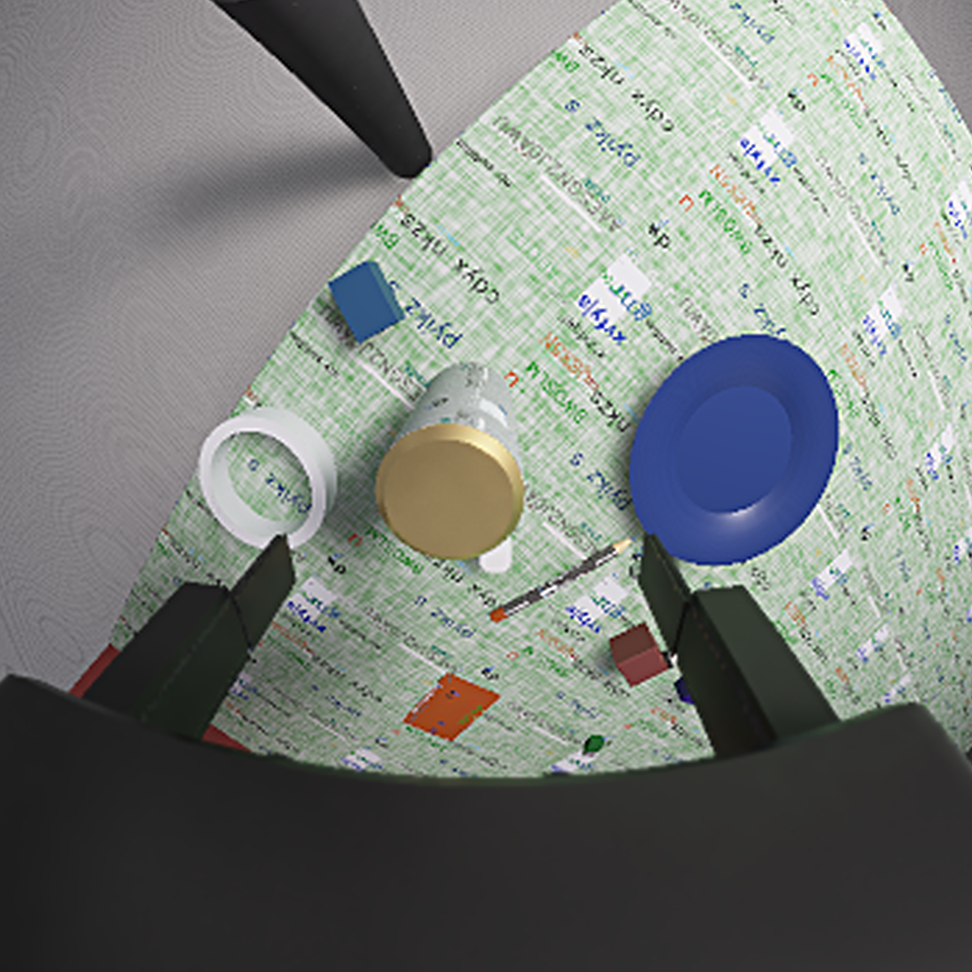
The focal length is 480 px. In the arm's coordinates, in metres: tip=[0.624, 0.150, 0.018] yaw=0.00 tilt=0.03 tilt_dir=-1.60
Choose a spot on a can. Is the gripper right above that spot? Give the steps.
Can: pixel (455, 469)
Going straight down, the gripper lands at: (468, 510)
Gap right in the image ≈ -0.004 m
Gap up in the image ≈ 0.016 m
Image right, in the arm's axes = (cos(yaw), sin(yaw)) = (cos(0.00), sin(0.00)) = (1.000, 0.000)
Image up, in the arm's axes = (-sin(yaw), cos(yaw)) = (0.000, 1.000)
Move = gap right × image right + gap up × image up = -0.004 × (1.000, 0.000) + 0.016 × (0.000, 1.000) = (-0.004, 0.016) m
New position = tip + move = (0.624, 0.150) + (-0.004, 0.016) = (0.620, 0.166) m
Distance to move = √((-0.004)² + 0.016²) = 0.016 m
Lined up (within 0.02 m)? 0.016 < 0.02, so yes
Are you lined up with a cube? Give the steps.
Cube: pixel (636, 655)
Going straight down, the gripper lands at: (468, 510)
Gap right in the image ≈ 0.111 m
Gap up in the image ≈ -0.177 m
Image right, in the arm's axes = (cos(yaw), sin(yaw)) = (cos(0.00), sin(0.00)) = (1.000, 0.000)
Image up, in the arm's axes = (-sin(yaw), cos(yaw)) = (0.000, 1.000)
Move = gap right × image right + gap up × image up = 0.111 × (1.000, 0.000) + (-0.177) × (0.000, 1.000) = (0.111, -0.177) m
New position = tip + move = (0.624, 0.150) + (0.111, -0.177) = (0.735, -0.027) m
Distance to move = √(0.111² + (-0.177)²) = 0.209 m
Lined up (within 0.02 m)? 0.209 ≥ 0.02, so no
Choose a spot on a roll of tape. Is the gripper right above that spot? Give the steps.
Roll of tape: pixel (229, 497)
Going straight down, the gripper lands at: (468, 510)
Gap right in the image ≈ -0.177 m
Gap up in the image ≈ -0.056 m (measured in the arm's xy plane; from this camera angle, the point appears above the landing spot)
Image right, in the arm's axes = (cos(yaw), sin(yaw)) = (cos(0.00), sin(0.00)) = (1.000, 0.000)
Image up, in the arm's axes = (-sin(yaw), cos(yaw)) = (0.000, 1.000)
Move = gap right × image right + gap up × image up = -0.177 × (1.000, 0.000) + (-0.056) × (0.000, 1.000) = (-0.177, -0.056) m
New position = tip + move = (0.624, 0.150) + (-0.177, -0.056) = (0.447, 0.094) m
Distance to move = √((-0.177)² + (-0.056)²) = 0.186 m
Lined up (within 0.02 m)? 0.186 ≥ 0.02, so no
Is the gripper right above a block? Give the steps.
Block: pixel (366, 299)
Going straight down, the gripper lands at: (468, 510)
Gap right in the image ≈ -0.058 m
Gap up in the image ≈ 0.070 m
Image right, in the arm's axes = (cos(yaw), sin(yaw)) = (cos(0.00), sin(0.00)) = (1.000, 0.000)
Image up, in the arm's axes = (-sin(yaw), cos(yaw)) = (0.000, 1.000)
Move = gap right × image right + gap up × image up = -0.058 × (1.000, 0.000) + 0.070 × (0.000, 1.000) = (-0.058, 0.070) m
New position = tip + move = (0.624, 0.150) + (-0.058, 0.070) = (0.566, 0.220) m
Distance to move = √((-0.058)² + 0.070²) = 0.091 m
Lined up (within 0.02 m)? 0.091 ≥ 0.02, so no
